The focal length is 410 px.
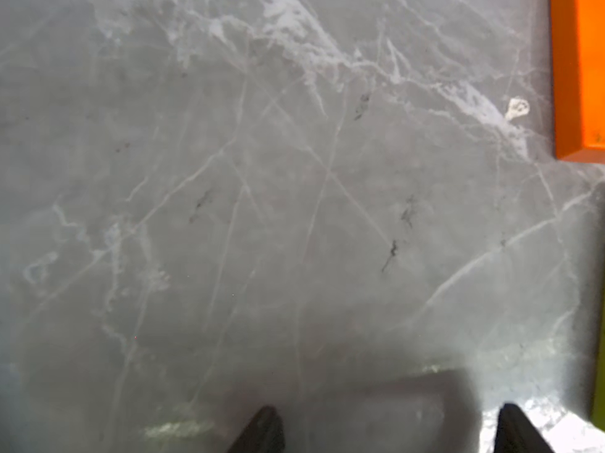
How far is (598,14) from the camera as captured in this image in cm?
9.5

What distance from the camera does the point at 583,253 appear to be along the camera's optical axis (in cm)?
10.3

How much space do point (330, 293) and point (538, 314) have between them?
0.06 meters

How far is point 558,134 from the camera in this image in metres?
0.10

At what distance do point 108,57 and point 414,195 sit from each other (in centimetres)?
8.6

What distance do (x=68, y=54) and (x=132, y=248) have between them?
0.05 metres

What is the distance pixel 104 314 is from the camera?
0.11 meters

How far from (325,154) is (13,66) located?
0.260ft

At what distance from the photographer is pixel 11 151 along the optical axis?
117 mm

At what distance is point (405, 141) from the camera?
0.11 m

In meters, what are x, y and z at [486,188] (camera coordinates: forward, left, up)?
(0.107, -0.051, 0.010)

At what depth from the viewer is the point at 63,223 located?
0.376ft

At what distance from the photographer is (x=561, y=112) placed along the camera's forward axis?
10.2 centimetres

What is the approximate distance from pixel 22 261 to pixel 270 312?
58 mm

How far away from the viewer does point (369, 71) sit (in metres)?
0.11

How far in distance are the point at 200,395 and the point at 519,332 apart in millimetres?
81

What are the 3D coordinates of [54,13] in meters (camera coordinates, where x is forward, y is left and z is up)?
(0.119, 0.062, 0.052)

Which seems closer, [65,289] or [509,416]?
[509,416]

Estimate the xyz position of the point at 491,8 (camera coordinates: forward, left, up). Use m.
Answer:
(0.111, -0.056, 0.061)

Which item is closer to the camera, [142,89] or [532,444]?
[532,444]

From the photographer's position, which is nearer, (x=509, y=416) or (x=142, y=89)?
(x=509, y=416)
